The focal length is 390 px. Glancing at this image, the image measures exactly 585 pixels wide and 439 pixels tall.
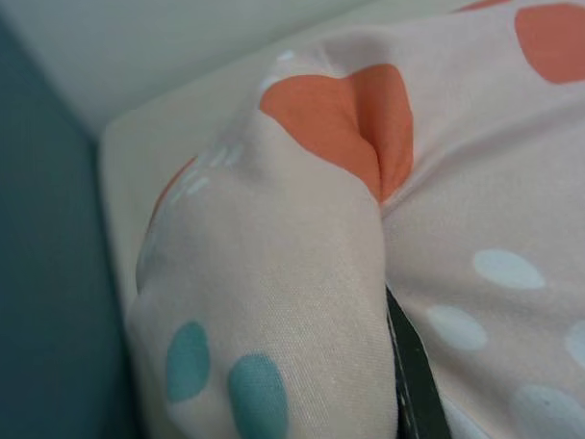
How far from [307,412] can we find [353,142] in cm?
8.6

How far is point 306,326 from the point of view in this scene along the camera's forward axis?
0.066 meters

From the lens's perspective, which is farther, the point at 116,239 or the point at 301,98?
the point at 116,239

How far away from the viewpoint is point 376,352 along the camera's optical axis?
0.068 metres

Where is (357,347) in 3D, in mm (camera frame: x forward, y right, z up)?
(67, 11, -22)

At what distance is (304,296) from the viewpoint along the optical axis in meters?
0.069

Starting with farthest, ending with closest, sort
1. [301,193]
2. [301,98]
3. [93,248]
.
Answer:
[93,248]
[301,98]
[301,193]

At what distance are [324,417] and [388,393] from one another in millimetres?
13

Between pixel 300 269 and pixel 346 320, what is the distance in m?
0.012

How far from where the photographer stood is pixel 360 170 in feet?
0.367

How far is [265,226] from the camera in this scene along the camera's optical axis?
8.1 centimetres

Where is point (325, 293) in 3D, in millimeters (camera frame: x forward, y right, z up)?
(70, 6, -13)

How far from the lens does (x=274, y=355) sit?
0.063m

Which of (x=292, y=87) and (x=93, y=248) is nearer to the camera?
(x=292, y=87)

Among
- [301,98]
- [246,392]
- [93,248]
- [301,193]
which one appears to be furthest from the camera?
[93,248]

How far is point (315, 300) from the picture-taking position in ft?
0.225

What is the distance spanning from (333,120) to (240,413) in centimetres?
9.3

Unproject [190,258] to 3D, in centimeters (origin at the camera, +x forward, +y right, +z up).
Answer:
(8.6, -2.3, -0.9)

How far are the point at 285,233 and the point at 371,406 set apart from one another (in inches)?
1.36

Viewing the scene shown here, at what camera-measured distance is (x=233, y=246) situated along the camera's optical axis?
0.080 m

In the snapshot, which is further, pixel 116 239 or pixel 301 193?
pixel 116 239

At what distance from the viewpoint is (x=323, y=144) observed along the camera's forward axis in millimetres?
109
